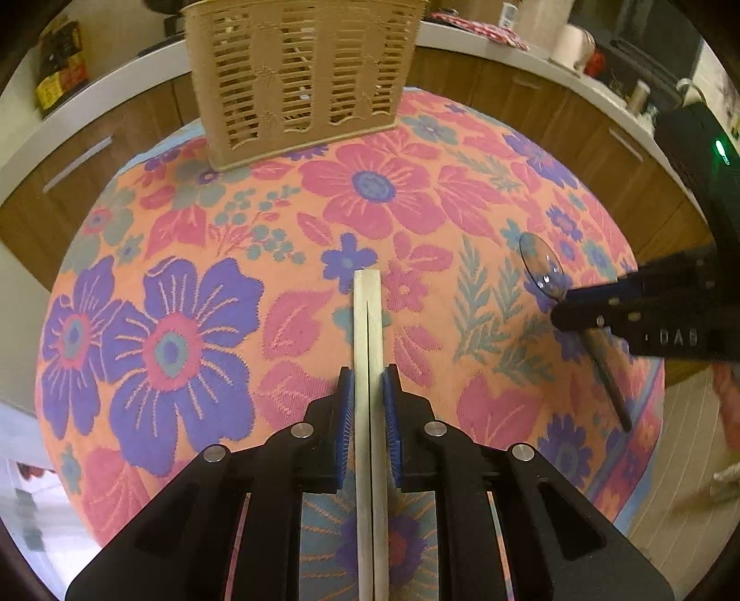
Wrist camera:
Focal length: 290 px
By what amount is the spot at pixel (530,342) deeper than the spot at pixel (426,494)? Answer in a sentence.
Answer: Relative to the camera, the spot at pixel (530,342) is deeper than the spot at pixel (426,494) by 4.3 centimetres.
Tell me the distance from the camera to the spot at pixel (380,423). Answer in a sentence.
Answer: The estimated depth of the spot at pixel (380,423) from the camera is 11.9 centimetres.
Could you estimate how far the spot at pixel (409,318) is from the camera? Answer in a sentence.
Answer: Judging by eye, the spot at pixel (409,318) is 14.9 centimetres from the camera.
